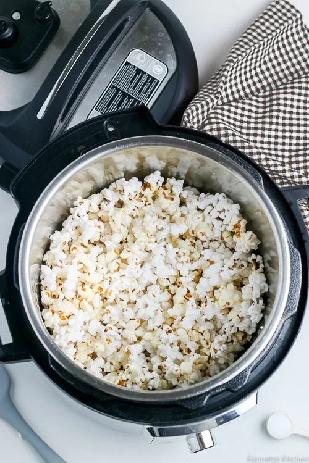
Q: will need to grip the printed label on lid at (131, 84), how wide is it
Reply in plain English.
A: 4.4 cm wide.
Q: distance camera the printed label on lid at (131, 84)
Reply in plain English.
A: The camera is 70.4 cm from the printed label on lid at (131, 84).
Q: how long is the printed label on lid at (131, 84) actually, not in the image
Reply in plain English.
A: I'd guess 9.2 cm.
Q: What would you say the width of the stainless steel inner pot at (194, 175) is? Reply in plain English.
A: About 23.4 cm.
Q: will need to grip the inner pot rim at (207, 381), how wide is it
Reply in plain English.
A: It's about 22.9 cm across.
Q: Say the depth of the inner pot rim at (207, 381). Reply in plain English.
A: The inner pot rim at (207, 381) sits about 57.4 cm away.
